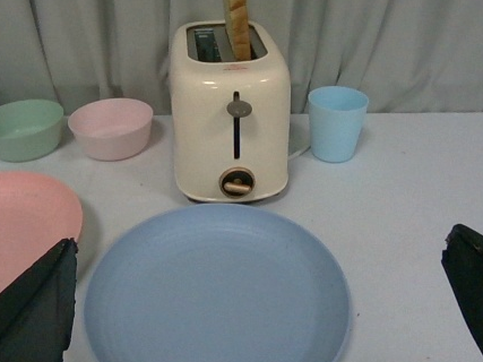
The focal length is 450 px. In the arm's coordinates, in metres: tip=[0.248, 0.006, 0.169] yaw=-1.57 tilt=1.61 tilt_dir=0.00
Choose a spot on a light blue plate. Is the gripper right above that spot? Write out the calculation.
Light blue plate: pixel (216, 306)
Where the gripper would land: below the picture
Error right in the picture ~ -0.005 m
Error up in the picture ~ 0.206 m
Picture right, in the arm's axes = (cos(yaw), sin(yaw)) = (cos(-1.57), sin(-1.57)) = (0.001, -1.000)
Picture up, in the arm's axes = (-sin(yaw), cos(yaw)) = (1.000, 0.001)
Move = error right * picture right + error up * picture up = -0.005 * (0.001, -1.000) + 0.206 * (1.000, 0.001) = (0.206, 0.005) m
Target = tip + move = (0.248, 0.006) + (0.206, 0.005) = (0.454, 0.011) m
Distance to move = sqrt(0.206**2 + 0.005**2) = 0.206 m
Lined up (within 0.02 m)? 0.206 >= 0.02, so no
